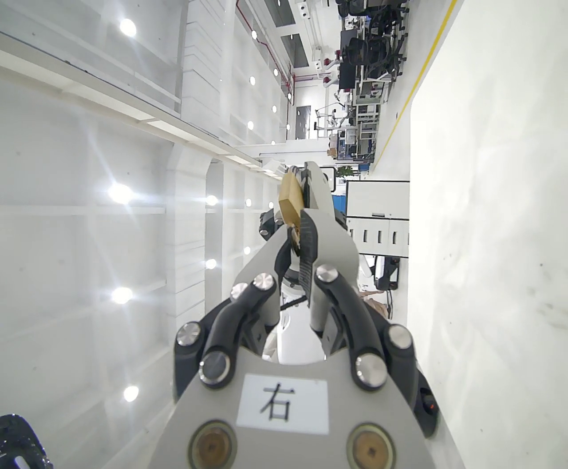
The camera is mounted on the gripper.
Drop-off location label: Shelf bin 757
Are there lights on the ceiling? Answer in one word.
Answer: Yes
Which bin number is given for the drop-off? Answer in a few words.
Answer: Shelf bin 757
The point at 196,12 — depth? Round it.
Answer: 3.9 m
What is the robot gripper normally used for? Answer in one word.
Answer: Grasping
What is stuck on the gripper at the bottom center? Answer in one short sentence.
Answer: It is a white label with a black character on it.
